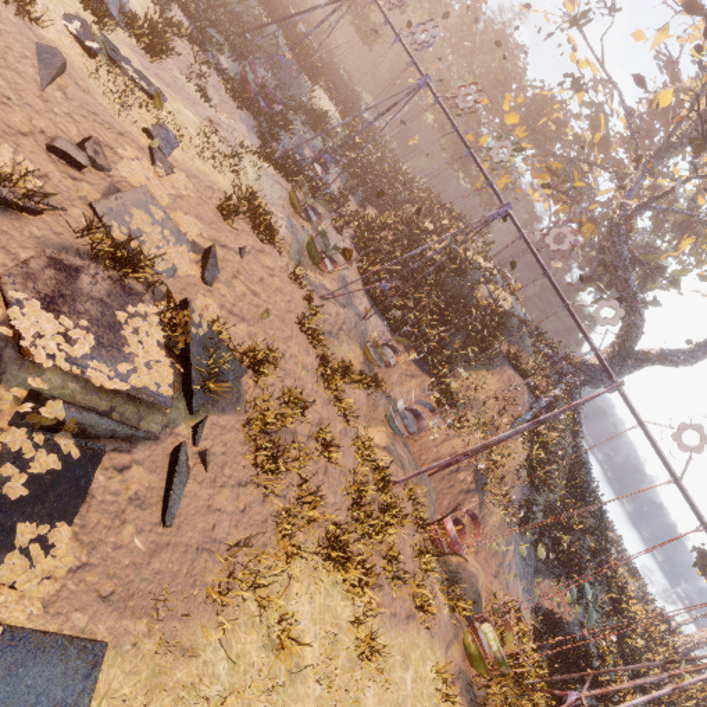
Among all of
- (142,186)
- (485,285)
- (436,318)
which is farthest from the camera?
(485,285)

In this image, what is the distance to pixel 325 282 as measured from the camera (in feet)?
52.8

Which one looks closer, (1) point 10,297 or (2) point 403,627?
(1) point 10,297

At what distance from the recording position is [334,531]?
28.6ft

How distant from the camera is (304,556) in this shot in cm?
770

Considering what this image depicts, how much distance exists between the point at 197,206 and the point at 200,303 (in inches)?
122

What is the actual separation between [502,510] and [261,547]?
1257 cm

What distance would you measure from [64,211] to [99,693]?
633 cm

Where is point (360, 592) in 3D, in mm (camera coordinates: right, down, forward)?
(149, 4351, 8219)

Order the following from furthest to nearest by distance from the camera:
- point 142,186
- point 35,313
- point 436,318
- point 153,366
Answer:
point 436,318 → point 142,186 → point 153,366 → point 35,313

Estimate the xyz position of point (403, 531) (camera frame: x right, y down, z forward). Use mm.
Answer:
(1176, 4079, 10273)

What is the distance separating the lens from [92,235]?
287 inches

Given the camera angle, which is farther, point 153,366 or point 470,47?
point 470,47

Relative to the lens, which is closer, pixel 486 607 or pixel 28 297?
pixel 28 297

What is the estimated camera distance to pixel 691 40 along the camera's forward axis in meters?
24.7

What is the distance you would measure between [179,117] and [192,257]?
5.27 m

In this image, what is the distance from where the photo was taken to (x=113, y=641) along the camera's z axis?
4.77 metres

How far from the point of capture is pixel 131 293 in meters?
7.14

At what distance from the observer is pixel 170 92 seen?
12.2 metres

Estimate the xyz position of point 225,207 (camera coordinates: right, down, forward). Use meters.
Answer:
(-3.10, -3.59, 11.03)

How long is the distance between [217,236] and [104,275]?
155 inches

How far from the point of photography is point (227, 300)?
954 centimetres

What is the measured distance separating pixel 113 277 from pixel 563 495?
21.7 meters
